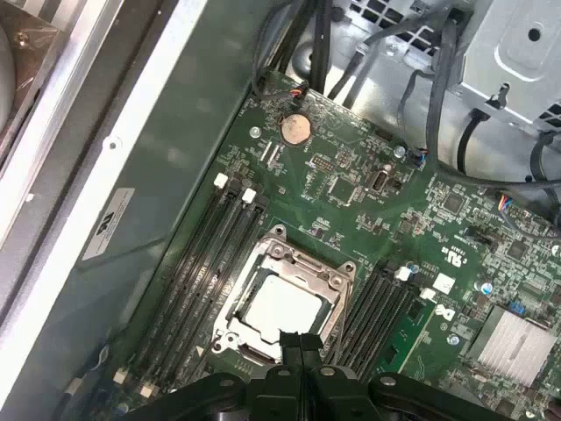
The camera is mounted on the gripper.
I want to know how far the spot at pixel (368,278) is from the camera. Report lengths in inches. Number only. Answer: 10
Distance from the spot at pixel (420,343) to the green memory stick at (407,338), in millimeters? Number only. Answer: 16
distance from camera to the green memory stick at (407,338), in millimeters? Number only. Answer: 244
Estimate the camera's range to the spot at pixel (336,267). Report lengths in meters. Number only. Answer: 0.25
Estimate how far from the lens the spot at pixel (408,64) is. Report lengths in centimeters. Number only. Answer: 25
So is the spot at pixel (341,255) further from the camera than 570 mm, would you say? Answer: no
